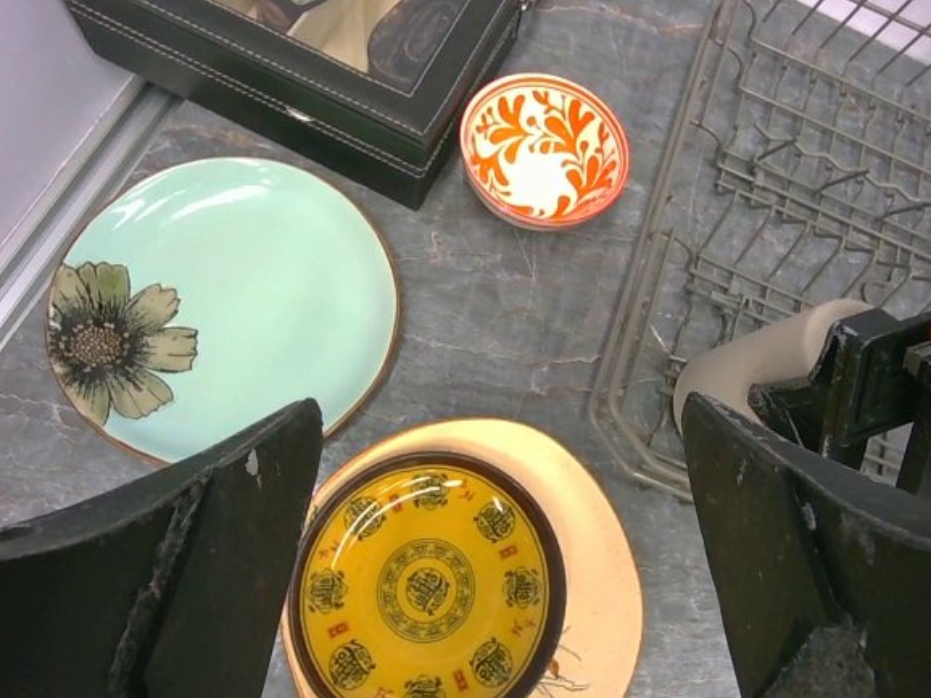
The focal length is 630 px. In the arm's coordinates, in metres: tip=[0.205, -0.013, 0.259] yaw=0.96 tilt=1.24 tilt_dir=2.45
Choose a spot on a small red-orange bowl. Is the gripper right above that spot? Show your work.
Small red-orange bowl: at (543, 147)
Spot straight below the gripper: (421, 506)
Offset right in the image ~ 0.077 m
Offset up in the image ~ 0.253 m
Image right, in the arm's axes = (cos(yaw), sin(yaw)) = (cos(0.96), sin(0.96)) = (0.574, 0.819)
Image up, in the arm's axes = (-sin(yaw), cos(yaw)) = (-0.819, 0.574)
Move = offset right * image right + offset up * image up = 0.077 * (0.574, 0.819) + 0.253 * (-0.819, 0.574) = (-0.163, 0.208) m
Target = tip + move = (0.205, -0.013) + (-0.163, 0.208) = (0.042, 0.195) m
Length of the move = sqrt((-0.163)**2 + 0.208**2) = 0.264 m
Lined up (within 0.02 m)? 0.264 >= 0.02, so no
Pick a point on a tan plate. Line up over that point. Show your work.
Tan plate: at (583, 687)
Spot straight below the gripper: (421, 506)
Offset right in the image ~ 0.095 m
Offset up in the image ~ -0.099 m
Image right, in the arm's axes = (cos(yaw), sin(yaw)) = (cos(0.96), sin(0.96)) = (0.574, 0.819)
Image up, in the arm's axes = (-sin(yaw), cos(yaw)) = (-0.819, 0.574)
Move = offset right * image right + offset up * image up = 0.095 * (0.574, 0.819) + (-0.099) * (-0.819, 0.574) = (0.136, 0.021) m
Target = tip + move = (0.205, -0.013) + (0.136, 0.021) = (0.341, 0.008) m
Length of the move = sqrt(0.136**2 + 0.021**2) = 0.138 m
Lined up already (within 0.02 m)? 0.138 >= 0.02, so no
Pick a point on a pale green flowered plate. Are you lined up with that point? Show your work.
Pale green flowered plate: at (229, 294)
Spot straight below the gripper: (421, 506)
Offset right in the image ~ -0.124 m
Offset up in the image ~ 0.127 m
Image right, in the arm's axes = (cos(yaw), sin(yaw)) = (cos(0.96), sin(0.96)) = (0.574, 0.819)
Image up, in the arm's axes = (-sin(yaw), cos(yaw)) = (-0.819, 0.574)
Move = offset right * image right + offset up * image up = -0.124 * (0.574, 0.819) + 0.127 * (-0.819, 0.574) = (-0.175, -0.029) m
Target = tip + move = (0.205, -0.013) + (-0.175, -0.029) = (0.030, -0.042) m
Length of the move = sqrt((-0.175)**2 + (-0.029)**2) = 0.177 m
Lined up (within 0.02 m)? 0.177 >= 0.02, so no
